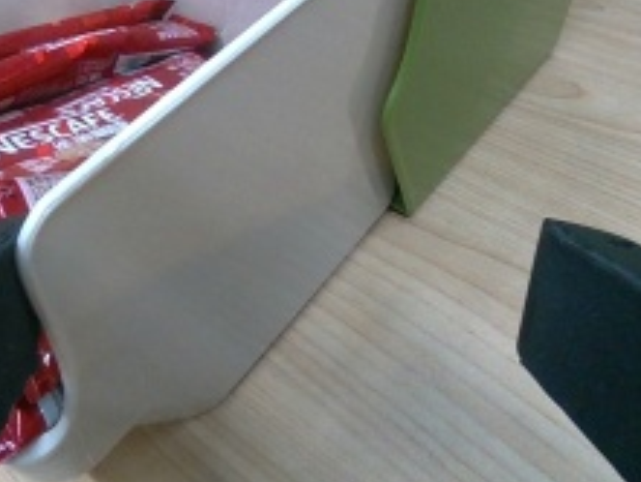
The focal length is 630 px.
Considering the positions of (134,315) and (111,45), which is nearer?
(134,315)

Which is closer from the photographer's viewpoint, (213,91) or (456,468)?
(213,91)

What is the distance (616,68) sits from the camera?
0.931ft

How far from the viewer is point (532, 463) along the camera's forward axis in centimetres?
17.9

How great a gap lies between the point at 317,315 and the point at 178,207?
0.373ft

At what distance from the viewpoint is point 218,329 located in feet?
0.503

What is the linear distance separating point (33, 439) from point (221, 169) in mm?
61

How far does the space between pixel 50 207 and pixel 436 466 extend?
13.6cm

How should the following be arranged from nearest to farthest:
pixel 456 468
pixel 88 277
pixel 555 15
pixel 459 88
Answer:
pixel 88 277, pixel 456 468, pixel 459 88, pixel 555 15

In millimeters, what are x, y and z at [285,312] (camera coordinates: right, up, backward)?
(-11, -21, -188)

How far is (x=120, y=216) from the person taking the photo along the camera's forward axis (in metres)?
0.085

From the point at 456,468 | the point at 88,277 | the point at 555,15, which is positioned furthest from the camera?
the point at 555,15

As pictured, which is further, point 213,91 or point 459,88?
point 459,88

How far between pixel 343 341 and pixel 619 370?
0.117 meters

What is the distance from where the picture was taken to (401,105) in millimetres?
162

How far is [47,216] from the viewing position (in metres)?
0.075

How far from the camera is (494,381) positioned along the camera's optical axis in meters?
0.193

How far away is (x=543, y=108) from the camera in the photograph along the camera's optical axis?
268 mm

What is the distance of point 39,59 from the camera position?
0.182 m

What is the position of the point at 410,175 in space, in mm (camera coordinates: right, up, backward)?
(26, 20, -199)

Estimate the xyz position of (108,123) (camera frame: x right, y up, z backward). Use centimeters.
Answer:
(-6.0, 3.4, -17.3)

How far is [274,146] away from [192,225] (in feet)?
0.079
